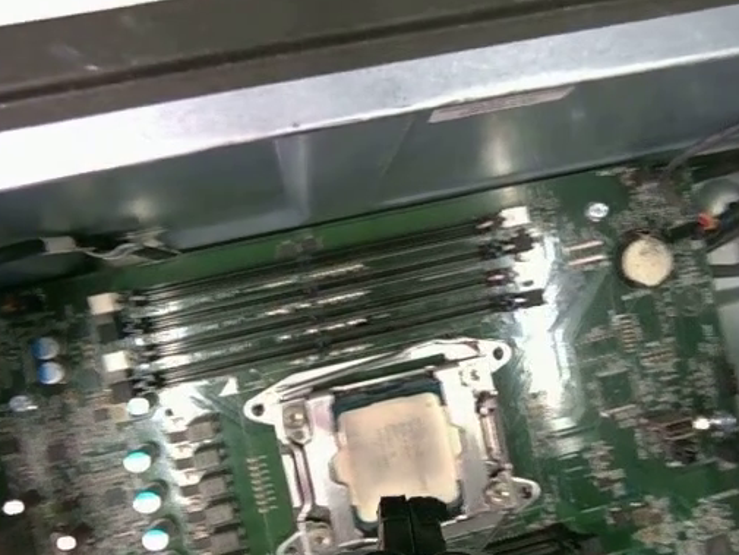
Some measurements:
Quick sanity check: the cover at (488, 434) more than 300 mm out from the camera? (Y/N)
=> N.
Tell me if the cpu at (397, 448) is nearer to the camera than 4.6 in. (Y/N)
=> N.
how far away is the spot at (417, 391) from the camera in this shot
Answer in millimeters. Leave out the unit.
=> 216
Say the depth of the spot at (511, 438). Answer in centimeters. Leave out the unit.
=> 22.5
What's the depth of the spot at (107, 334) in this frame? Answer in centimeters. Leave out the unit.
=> 19.7
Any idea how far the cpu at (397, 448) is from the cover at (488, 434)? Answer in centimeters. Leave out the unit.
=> 3.6
